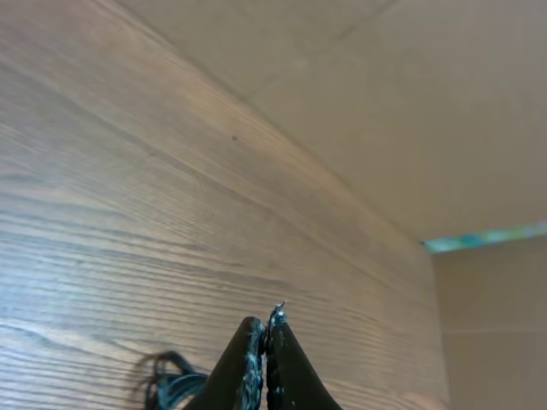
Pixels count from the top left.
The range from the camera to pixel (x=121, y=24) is 17 inches.
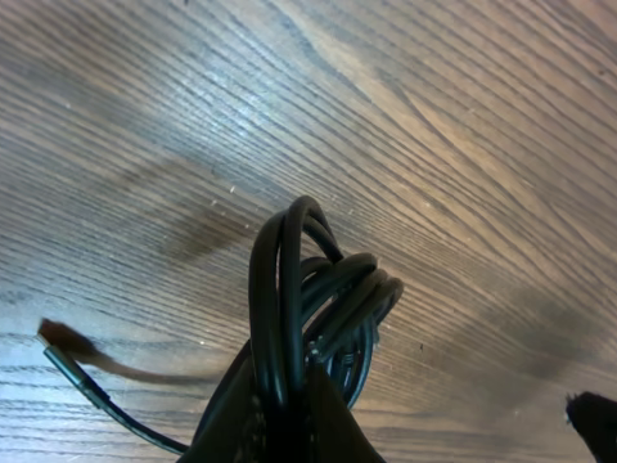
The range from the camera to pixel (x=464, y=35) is 9 inches.
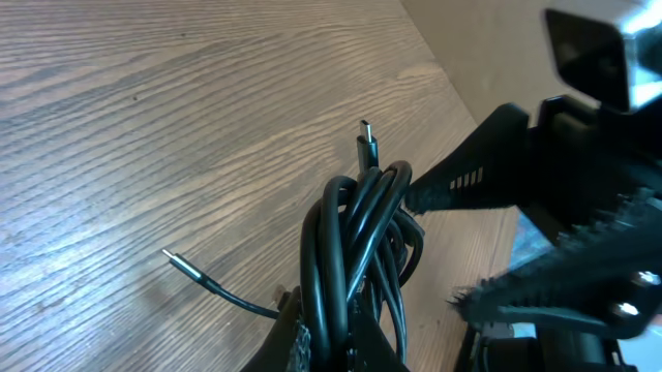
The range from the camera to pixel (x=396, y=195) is 4 inches.
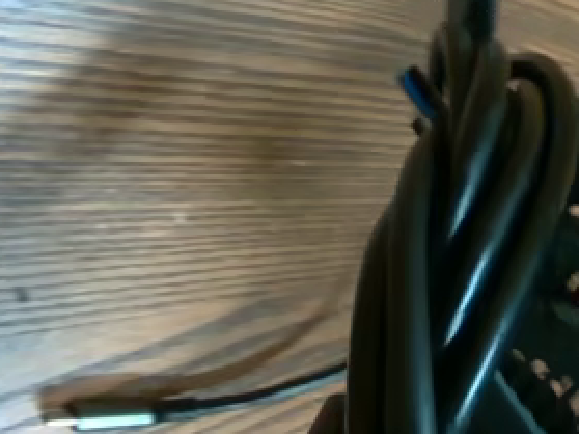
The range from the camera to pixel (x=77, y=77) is 7 inches.
